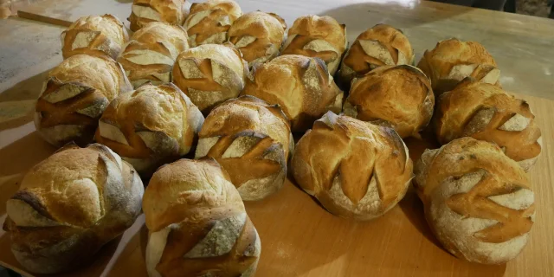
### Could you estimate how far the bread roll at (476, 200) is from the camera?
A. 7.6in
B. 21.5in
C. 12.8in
B.

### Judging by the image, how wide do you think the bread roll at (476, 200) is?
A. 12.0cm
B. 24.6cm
A.

